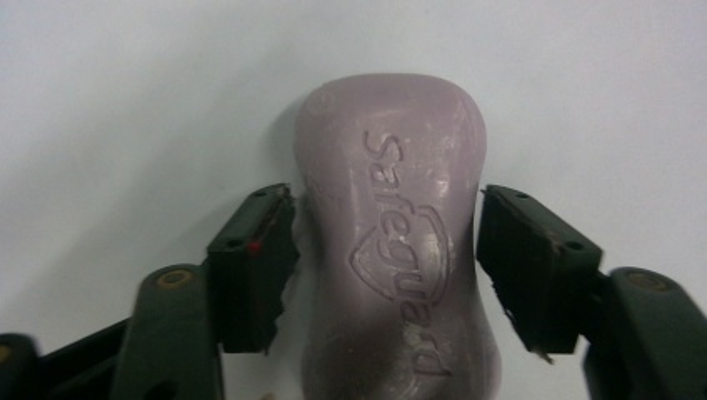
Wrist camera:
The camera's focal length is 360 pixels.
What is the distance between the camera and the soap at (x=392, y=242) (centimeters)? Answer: 8.2 cm
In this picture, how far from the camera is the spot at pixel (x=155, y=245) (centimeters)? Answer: 11.0 cm
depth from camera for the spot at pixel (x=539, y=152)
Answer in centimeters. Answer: 11.9 cm
